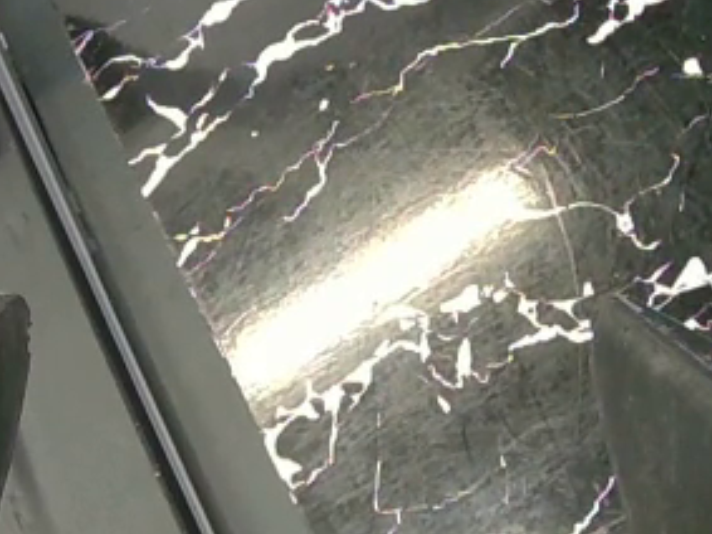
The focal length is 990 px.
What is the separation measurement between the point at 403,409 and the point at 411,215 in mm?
69

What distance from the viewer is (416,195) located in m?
0.358

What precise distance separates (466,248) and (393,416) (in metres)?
0.064

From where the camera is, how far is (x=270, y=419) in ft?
1.188

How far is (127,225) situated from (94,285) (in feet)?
0.092

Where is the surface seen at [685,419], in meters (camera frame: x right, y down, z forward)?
(0.038, 0.017, 0.115)

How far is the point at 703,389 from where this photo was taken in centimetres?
11.0

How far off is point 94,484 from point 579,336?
18.9 centimetres

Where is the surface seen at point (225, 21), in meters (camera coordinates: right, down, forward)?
(-0.054, -0.101, 0.396)

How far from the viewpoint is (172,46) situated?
40.3 cm

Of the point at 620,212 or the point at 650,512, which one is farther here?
the point at 620,212

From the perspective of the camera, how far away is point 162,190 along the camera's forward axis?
393mm

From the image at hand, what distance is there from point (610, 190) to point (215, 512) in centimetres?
18.3

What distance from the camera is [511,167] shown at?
348 mm

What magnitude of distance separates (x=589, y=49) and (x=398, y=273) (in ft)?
0.341

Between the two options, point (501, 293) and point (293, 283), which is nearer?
point (501, 293)

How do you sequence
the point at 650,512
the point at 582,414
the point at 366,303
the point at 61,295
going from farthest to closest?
the point at 61,295, the point at 366,303, the point at 582,414, the point at 650,512

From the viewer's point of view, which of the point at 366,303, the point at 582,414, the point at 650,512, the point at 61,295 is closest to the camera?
the point at 650,512

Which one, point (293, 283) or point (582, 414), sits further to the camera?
point (293, 283)

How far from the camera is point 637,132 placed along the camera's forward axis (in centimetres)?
33.6

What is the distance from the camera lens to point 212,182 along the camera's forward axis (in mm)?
386

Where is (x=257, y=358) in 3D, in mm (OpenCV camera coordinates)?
(-37, 33, 368)

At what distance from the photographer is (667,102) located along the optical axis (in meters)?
0.334
